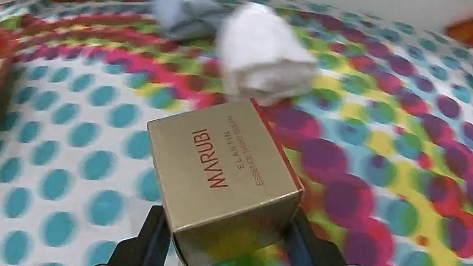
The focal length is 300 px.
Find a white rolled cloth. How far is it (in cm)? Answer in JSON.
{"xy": [267, 59], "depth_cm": 18.4}
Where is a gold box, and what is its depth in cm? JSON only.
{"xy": [223, 167], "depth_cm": 10.0}
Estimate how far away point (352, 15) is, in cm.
30.2
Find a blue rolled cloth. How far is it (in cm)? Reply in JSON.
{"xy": [181, 10], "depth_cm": 23.9}
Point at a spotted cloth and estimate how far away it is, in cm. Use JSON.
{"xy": [80, 197], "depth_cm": 17.3}
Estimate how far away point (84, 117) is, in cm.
21.8
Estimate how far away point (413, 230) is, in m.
0.14
